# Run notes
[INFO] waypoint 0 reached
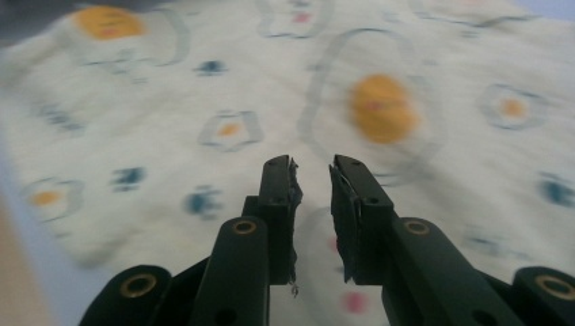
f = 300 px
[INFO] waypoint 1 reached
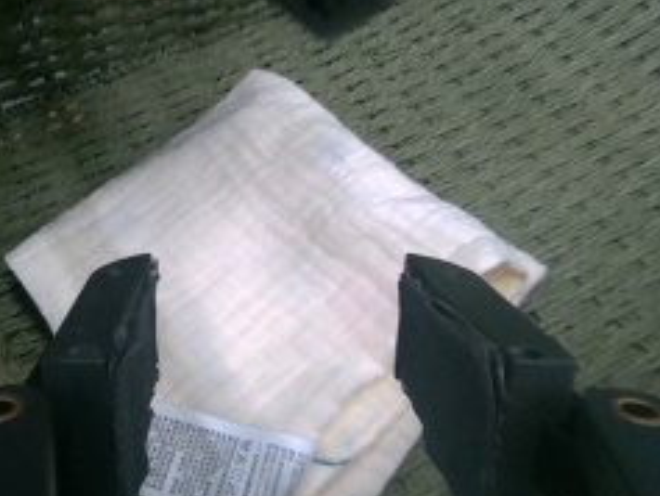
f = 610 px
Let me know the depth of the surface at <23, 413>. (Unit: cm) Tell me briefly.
Estimated at 6.3 centimeters.

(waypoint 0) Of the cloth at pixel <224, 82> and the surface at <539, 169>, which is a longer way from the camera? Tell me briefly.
My answer is the cloth at pixel <224, 82>.

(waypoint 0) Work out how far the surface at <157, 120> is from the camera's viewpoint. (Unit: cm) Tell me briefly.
Looks like 17.2 centimeters.

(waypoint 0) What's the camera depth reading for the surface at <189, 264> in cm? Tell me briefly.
I'd estimate 13.4 centimeters.

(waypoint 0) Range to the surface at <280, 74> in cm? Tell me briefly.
That's 18.3 centimeters.

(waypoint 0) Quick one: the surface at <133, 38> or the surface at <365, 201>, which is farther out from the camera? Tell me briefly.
The surface at <133, 38>, by depth.

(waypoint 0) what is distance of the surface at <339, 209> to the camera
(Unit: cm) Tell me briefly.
9.0 centimeters or so.

